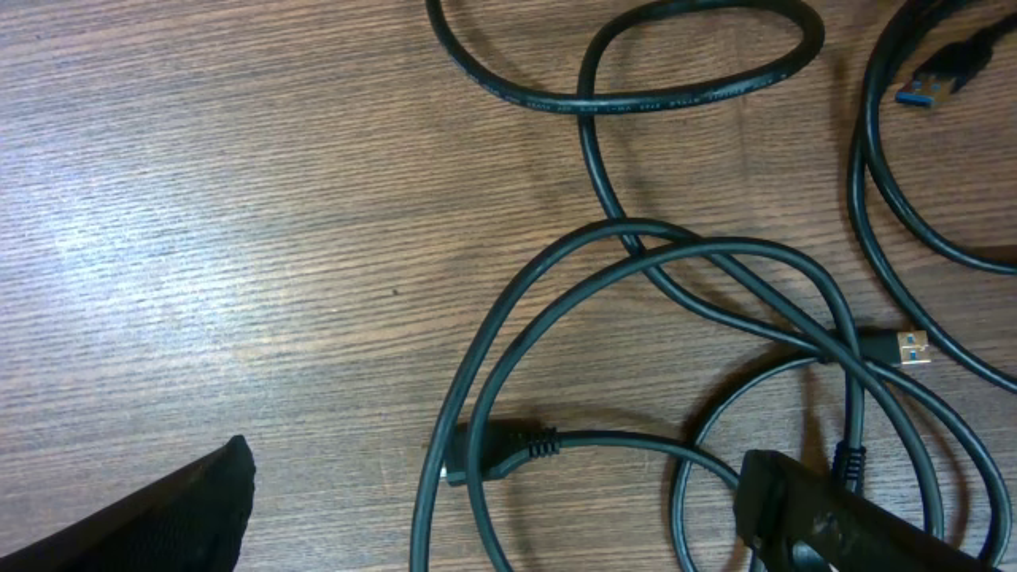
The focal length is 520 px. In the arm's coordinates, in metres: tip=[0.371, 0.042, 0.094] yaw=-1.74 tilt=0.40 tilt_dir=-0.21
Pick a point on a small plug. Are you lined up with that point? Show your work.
Small plug: at (517, 442)
Spot straight below the gripper: (500, 378)
Offset right in the image ≈ 0.007 m
Offset up in the image ≈ -0.027 m
Image right, in the arm's axes = (cos(yaw), sin(yaw)) = (cos(-1.74), sin(-1.74)) = (-0.168, -0.986)
Image up, in the arm's axes = (-sin(yaw), cos(yaw)) = (0.986, -0.168)
Move = offset right × image right + offset up × image up = 0.007 × (-0.168, -0.986) + (-0.027) × (0.986, -0.168) = (-0.028, -0.002) m
Target = tip + move = (0.371, 0.042) + (-0.028, -0.002) = (0.343, 0.040) m
Length of the move = √((-0.028)² + (-0.002)²) = 0.028 m
Lined up (within 0.02 m)? 0.028 ≥ 0.02, so no
